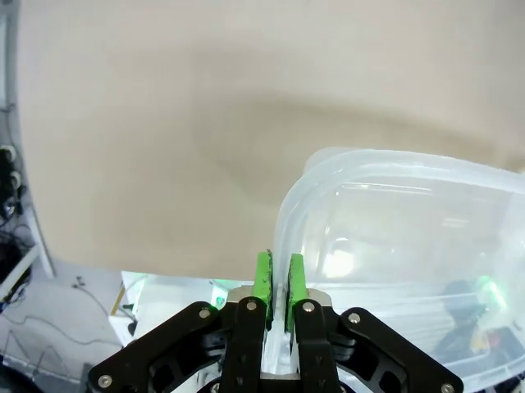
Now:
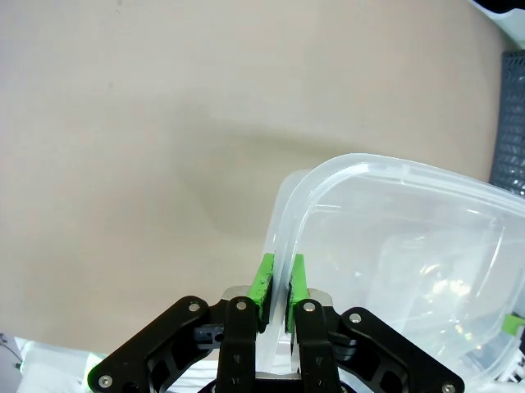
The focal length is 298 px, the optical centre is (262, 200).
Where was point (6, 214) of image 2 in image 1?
[161, 129]
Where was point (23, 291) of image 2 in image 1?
[171, 218]
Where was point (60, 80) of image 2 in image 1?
out of view
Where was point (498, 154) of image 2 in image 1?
out of view
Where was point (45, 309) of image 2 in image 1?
[198, 236]
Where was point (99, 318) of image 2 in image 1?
[265, 240]
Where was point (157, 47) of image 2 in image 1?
out of view
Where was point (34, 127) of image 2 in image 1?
[208, 29]
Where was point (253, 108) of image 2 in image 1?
[438, 32]
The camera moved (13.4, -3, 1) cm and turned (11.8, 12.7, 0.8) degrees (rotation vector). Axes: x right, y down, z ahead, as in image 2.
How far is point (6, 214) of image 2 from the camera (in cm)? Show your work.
In image 1: (161, 129)
Lens distortion: too large to triangulate
Depth by eye ≈ 25.7 cm
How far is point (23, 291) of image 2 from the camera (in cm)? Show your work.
In image 1: (171, 218)
Lens distortion: too large to triangulate
Depth by eye ≈ 28.2 cm
